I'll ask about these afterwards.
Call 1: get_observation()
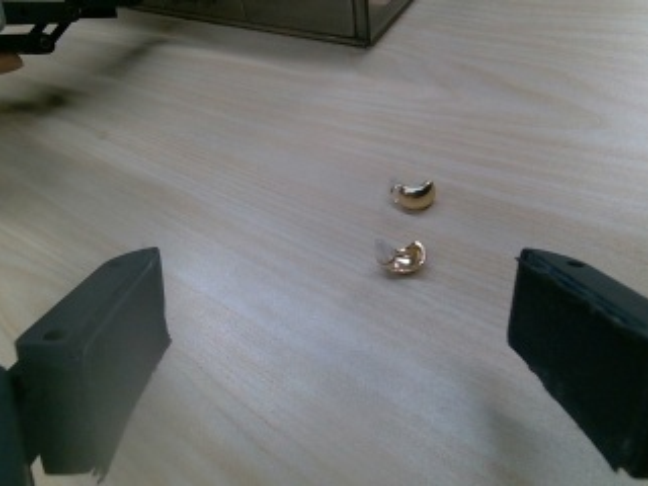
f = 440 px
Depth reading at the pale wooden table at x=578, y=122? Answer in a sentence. The distance between the camera and the pale wooden table at x=578, y=122 comes out to 17.2 centimeters.
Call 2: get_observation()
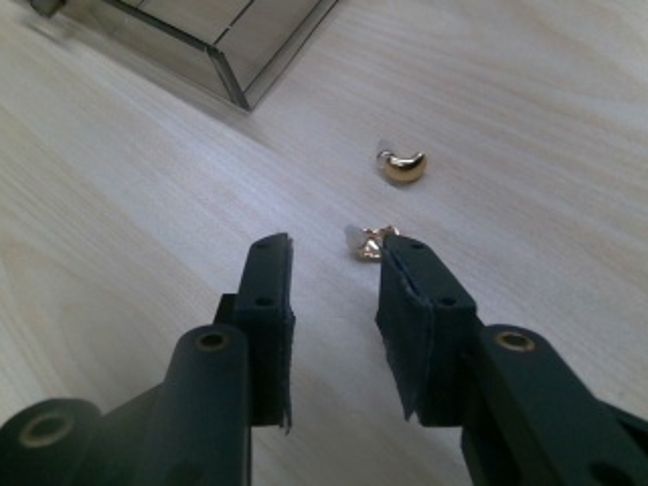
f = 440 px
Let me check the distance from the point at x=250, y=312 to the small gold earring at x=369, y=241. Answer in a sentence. The straight-line distance between the point at x=250, y=312 and the small gold earring at x=369, y=241 is 6.6 centimeters.
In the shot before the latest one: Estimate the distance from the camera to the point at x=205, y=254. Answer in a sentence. Along the camera's viewing axis, the point at x=205, y=254 is 16.1 centimeters out.
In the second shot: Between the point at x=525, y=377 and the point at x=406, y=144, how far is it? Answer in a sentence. Measured in 3D, the distance from the point at x=406, y=144 to the point at x=525, y=377 is 9.9 centimeters.
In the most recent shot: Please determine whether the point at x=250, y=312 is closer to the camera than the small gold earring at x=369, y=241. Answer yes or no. yes
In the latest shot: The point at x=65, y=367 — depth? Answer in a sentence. The distance between the lens and the point at x=65, y=367 is 13.3 centimeters.
